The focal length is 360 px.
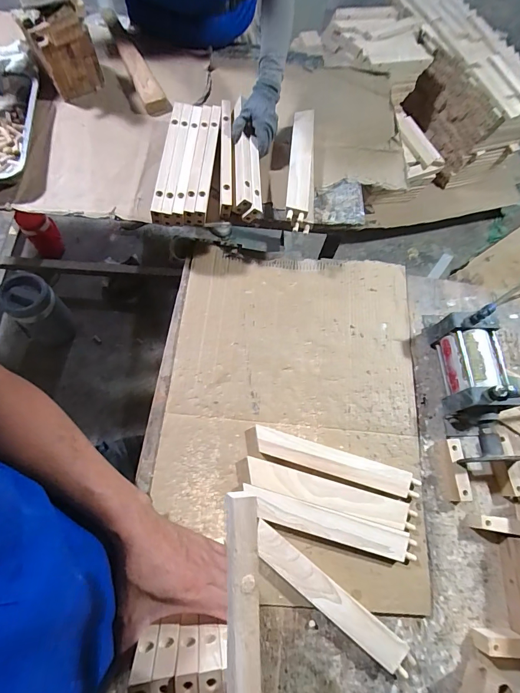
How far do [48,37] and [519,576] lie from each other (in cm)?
126.1

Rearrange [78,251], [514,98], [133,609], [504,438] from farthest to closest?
[78,251] → [514,98] → [504,438] → [133,609]

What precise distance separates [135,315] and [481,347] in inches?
48.27

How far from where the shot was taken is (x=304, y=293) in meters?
0.771

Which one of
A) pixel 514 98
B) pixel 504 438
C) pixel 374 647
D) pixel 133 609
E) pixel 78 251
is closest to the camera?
pixel 133 609

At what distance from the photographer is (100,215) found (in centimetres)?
69.2

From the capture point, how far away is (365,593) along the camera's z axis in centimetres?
57.9

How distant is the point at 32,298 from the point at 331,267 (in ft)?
3.223

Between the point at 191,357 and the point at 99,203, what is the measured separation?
35.2cm

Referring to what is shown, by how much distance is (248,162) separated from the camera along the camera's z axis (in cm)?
71.8

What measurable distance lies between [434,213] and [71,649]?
6.212 feet

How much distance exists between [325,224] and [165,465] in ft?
1.860

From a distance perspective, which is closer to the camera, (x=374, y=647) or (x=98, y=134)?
(x=374, y=647)

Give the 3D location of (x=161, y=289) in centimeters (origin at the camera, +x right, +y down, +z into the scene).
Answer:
(-39.8, -23.1, 145.9)

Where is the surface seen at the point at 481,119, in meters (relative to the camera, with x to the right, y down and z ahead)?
(0.870, -0.893, 1.412)

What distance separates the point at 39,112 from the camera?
775 mm

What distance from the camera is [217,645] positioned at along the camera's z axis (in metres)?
0.337

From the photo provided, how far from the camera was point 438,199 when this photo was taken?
5.472 feet

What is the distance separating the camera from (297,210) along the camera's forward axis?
2.290 feet

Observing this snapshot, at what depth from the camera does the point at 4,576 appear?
241mm

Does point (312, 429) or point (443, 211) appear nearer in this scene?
point (312, 429)

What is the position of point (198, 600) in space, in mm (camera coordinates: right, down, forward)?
(-62, 256, 362)

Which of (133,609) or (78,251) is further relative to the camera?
(78,251)
